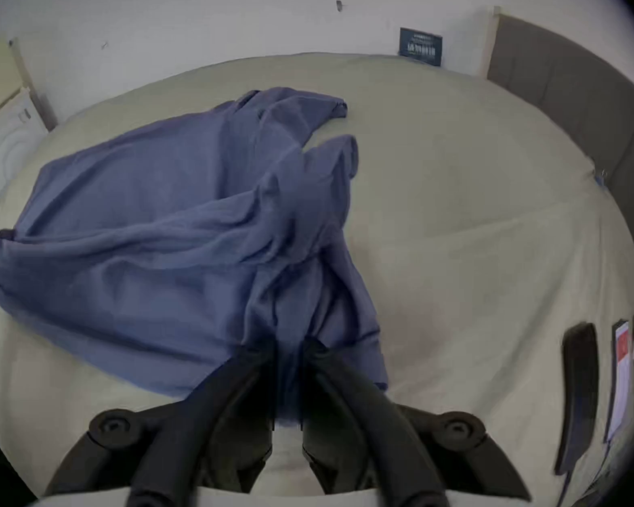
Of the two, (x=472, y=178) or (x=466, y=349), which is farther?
(x=472, y=178)

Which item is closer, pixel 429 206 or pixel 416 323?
pixel 416 323

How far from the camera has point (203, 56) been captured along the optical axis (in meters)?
0.562

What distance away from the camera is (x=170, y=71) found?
22.81 inches

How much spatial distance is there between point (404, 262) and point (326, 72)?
1.507ft

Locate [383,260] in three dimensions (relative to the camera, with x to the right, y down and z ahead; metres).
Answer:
(0.045, 0.005, 0.153)

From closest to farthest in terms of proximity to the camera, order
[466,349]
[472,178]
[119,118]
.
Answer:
[466,349]
[472,178]
[119,118]

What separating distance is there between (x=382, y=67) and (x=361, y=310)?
0.608 m

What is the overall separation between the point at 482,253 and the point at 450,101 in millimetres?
343

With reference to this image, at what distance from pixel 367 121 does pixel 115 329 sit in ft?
1.102

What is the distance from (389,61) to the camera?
0.505m

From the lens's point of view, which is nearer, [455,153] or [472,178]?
[472,178]

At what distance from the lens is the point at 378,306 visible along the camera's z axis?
0.137m

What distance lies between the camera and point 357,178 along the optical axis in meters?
0.193

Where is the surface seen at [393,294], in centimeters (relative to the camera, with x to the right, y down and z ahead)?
(4.9, 2.6, 14.1)

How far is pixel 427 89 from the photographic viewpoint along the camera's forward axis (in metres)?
0.350

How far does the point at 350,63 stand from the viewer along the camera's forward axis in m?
0.453

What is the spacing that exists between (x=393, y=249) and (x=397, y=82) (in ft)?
1.338

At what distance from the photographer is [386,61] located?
1.633ft

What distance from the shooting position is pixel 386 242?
0.160 m

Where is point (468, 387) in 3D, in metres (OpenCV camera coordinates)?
(0.097, 0.085, 0.109)

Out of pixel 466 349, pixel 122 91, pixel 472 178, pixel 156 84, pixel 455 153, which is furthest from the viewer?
pixel 122 91

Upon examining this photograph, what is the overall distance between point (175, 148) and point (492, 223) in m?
0.335
